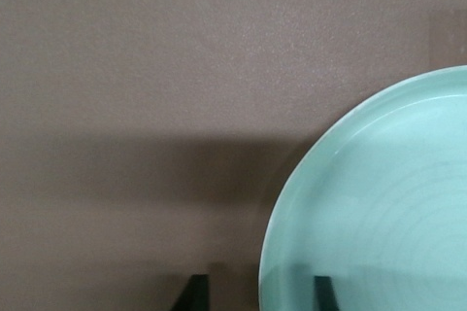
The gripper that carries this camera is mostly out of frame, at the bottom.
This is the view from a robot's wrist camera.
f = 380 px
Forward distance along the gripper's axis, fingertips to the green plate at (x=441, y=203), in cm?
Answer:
0.9 cm
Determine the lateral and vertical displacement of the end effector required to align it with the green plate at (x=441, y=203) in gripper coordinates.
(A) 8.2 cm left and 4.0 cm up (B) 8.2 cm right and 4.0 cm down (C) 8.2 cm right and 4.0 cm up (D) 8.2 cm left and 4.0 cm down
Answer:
C
